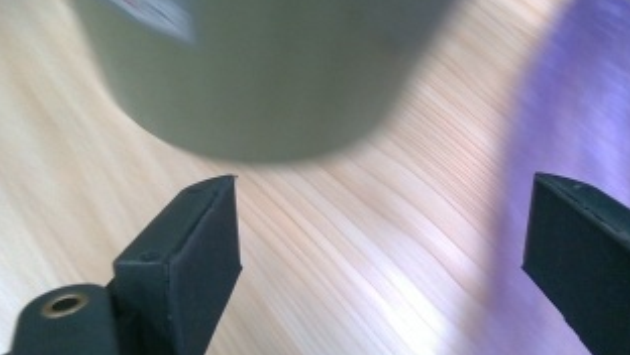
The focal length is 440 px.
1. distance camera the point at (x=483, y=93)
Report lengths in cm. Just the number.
25.4
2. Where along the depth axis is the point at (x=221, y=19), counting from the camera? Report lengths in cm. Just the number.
13.6
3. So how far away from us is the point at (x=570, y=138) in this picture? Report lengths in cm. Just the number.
24.4
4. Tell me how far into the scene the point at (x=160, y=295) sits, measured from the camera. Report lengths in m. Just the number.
0.067
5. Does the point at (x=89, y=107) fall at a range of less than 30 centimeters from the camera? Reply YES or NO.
YES.
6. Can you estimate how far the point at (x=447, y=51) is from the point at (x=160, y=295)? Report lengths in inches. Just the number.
9.8
